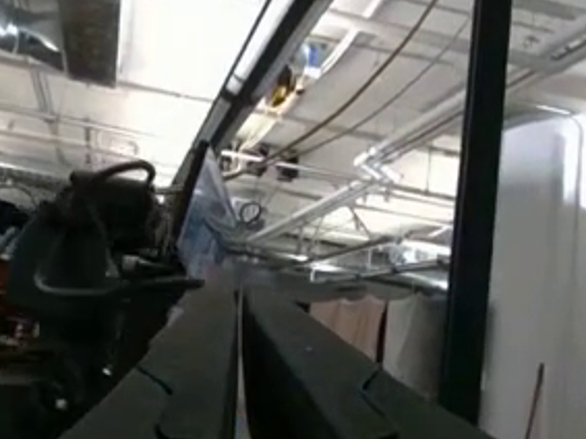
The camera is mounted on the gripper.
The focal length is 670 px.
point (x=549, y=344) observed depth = 3.87 m
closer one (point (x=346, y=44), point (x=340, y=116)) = point (x=346, y=44)
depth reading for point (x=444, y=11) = 3.29 m
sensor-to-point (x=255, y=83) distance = 2.96 m
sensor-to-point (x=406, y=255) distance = 5.39 m
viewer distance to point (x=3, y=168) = 5.03 m
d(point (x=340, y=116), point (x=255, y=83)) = 1.59 m
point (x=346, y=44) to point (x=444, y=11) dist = 0.55 m
